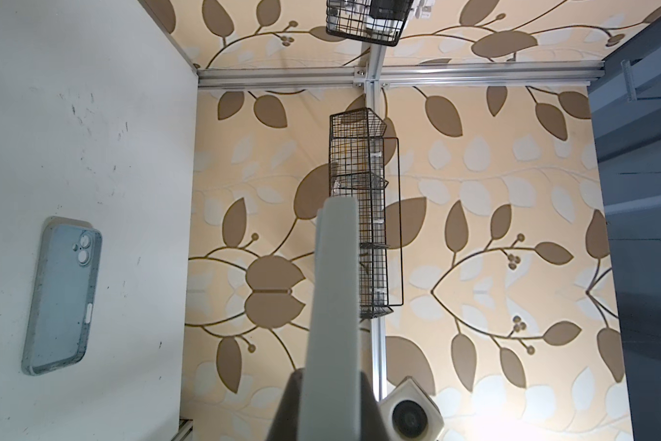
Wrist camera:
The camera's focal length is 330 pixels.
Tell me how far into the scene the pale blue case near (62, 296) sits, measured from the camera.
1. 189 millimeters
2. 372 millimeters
2. 372 millimeters
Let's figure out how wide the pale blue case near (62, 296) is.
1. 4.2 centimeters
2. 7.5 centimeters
2. 7.5 centimeters
